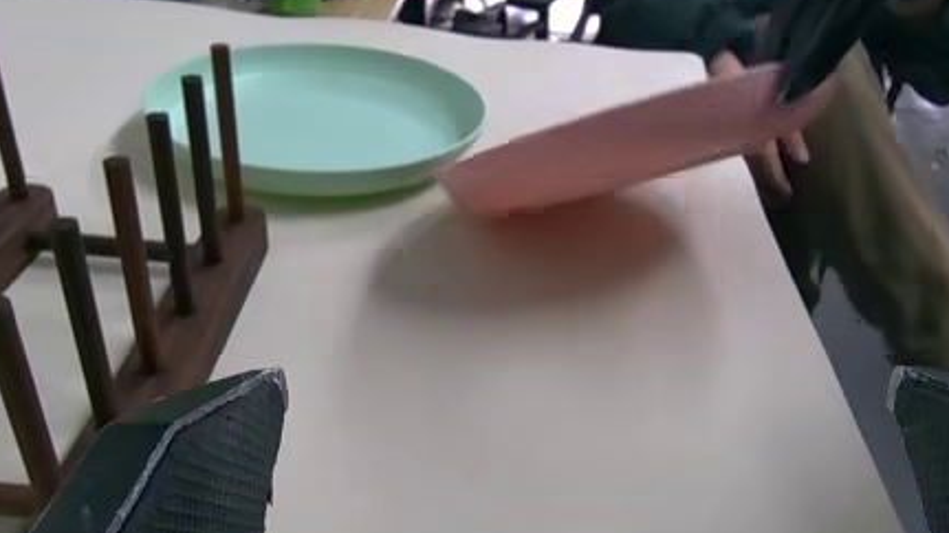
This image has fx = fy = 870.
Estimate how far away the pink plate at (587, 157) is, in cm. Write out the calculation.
Physical size ≈ 15.3 cm
Edges: (454, 198), (774, 100)
Size in the image = √((774 − 454)² + (198 − 100)²) = 335 px
Distance = focal length × physical size / size in the image = 870 × 15.3 / 335 = 39.7 cm
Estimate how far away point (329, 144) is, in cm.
50.5
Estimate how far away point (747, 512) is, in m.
0.297
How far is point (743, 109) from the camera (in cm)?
38.2
